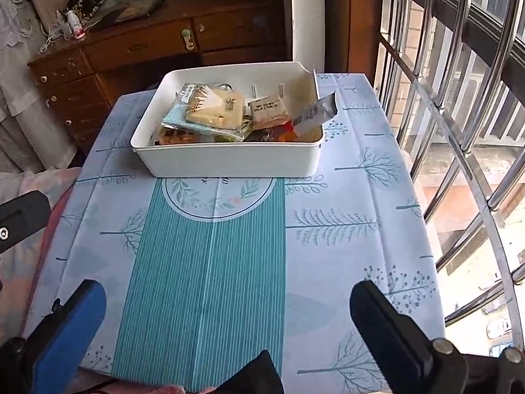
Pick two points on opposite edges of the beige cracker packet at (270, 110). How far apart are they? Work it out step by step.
Actual size ≈ 5.8 cm
Edges: (251, 116), (285, 107)
Apparent size = √((285 - 251)² + (116 - 107)²) = 35 px
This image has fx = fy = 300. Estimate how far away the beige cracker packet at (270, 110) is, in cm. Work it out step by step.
Distance = focal length × actual size / apparent size = 300 × 5.8 / 35 = 49.7 cm
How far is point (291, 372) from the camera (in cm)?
30.5
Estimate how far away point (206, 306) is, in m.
0.38
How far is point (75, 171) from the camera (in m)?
0.85
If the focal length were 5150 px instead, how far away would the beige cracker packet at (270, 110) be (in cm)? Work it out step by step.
Distance = focal length × actual size / apparent size = 5150 × 5.8 / 35 = 853.4 cm
